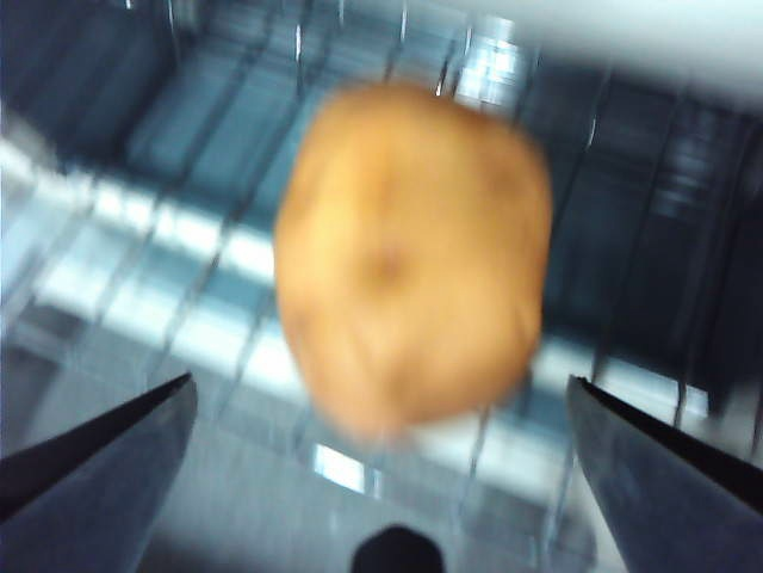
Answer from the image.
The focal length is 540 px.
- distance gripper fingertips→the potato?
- approximately 0.047 m
